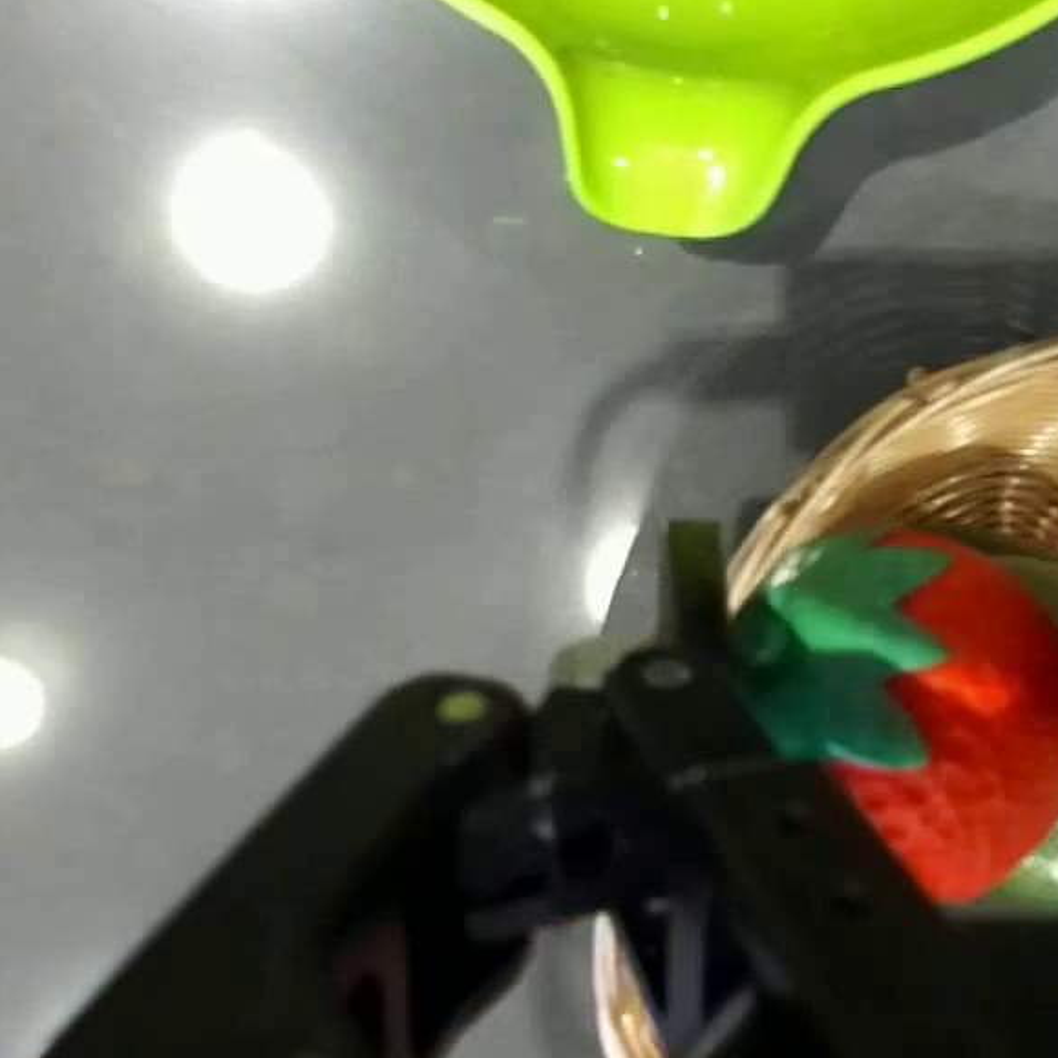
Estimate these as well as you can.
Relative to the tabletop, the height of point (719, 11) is 2 cm.
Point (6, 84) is 0 cm above the tabletop.
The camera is 31 cm above the tabletop.
